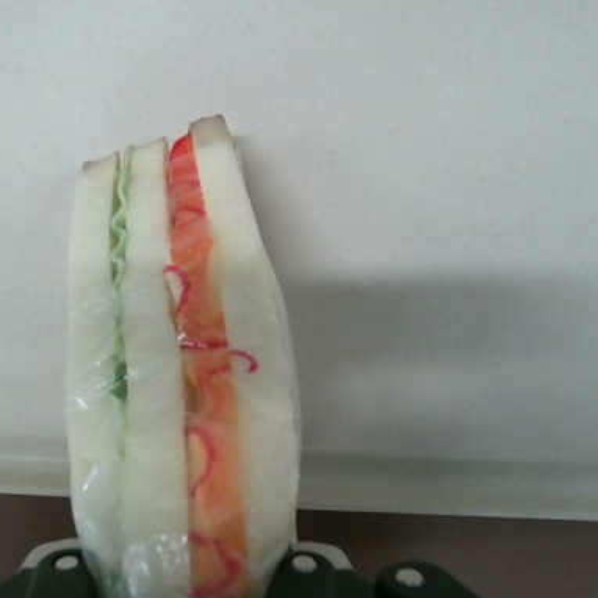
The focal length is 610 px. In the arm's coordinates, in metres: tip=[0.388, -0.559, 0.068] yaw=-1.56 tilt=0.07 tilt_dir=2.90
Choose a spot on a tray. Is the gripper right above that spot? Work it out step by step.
Tray: at (486, 127)
Spot straight below the gripper: (197, 514)
Error right in the picture ≈ 0.093 m
Error up in the picture ≈ 0.103 m
Picture right, in the arm's axes = (cos(yaw), sin(yaw)) = (cos(-1.56), sin(-1.56)) = (0.011, -1.000)
Picture up, in the arm's axes = (-sin(yaw), cos(yaw)) = (1.000, 0.011)
Move = error right × picture right + error up × picture up = 0.093 × (0.011, -1.000) + 0.103 × (1.000, 0.011) = (0.104, -0.092) m
Goal = tip + move = (0.388, -0.559) + (0.104, -0.092) = (0.492, -0.651) m
Distance to move = √(0.104² + (-0.092)²) = 0.139 m
Lined up (within 0.02 m)? 0.139 ≥ 0.02, so no
